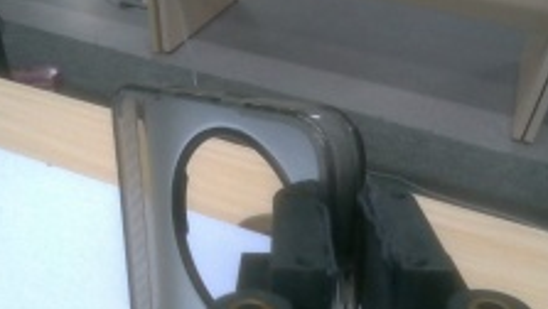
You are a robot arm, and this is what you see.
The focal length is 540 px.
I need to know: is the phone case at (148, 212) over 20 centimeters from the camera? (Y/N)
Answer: N
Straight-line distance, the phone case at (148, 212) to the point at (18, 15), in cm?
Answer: Going straight from the phone case at (148, 212) to the point at (18, 15) covers 220.7 centimeters.
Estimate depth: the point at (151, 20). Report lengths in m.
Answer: The point at (151, 20) is at a depth of 1.831 meters.
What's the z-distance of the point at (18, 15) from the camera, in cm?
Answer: The point at (18, 15) is at a depth of 207.7 centimeters.
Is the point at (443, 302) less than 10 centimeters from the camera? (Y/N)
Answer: Y
